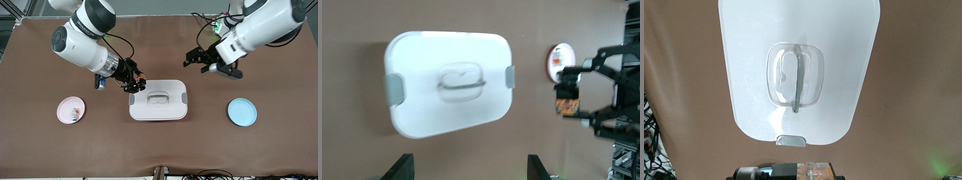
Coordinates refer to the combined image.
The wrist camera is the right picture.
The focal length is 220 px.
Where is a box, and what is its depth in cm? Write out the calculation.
Pixel: (798, 40)
Edges: (724, 56), (869, 57)
Span in the image = √((869 − 724)² + (57 − 56)²) = 145 px
Actual span ≈ 23.8 cm
Depth = focal length × actual span ÷ span in the image = 220 × 23.8 ÷ 145 = 36.1 cm
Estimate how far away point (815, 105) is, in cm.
41.9
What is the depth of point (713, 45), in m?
0.515
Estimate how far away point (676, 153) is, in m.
0.761
